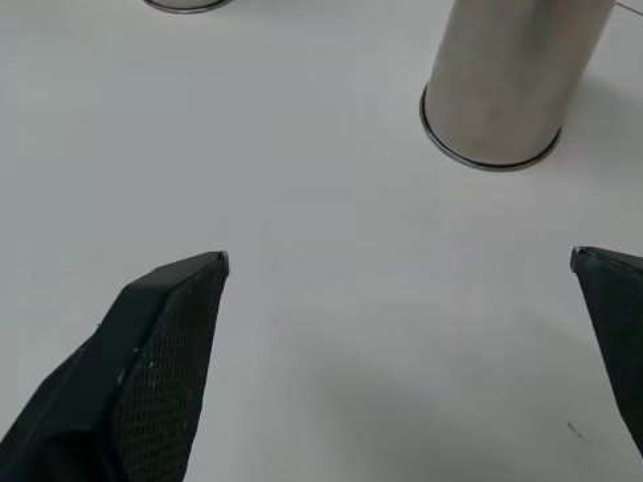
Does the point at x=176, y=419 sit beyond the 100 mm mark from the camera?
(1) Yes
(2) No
2
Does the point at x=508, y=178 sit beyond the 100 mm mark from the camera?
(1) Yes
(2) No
1
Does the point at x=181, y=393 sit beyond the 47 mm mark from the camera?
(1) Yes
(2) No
1
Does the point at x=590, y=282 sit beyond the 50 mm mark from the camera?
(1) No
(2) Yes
2
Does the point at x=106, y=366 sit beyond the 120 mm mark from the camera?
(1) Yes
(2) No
2
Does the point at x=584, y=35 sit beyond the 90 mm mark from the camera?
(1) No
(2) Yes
2
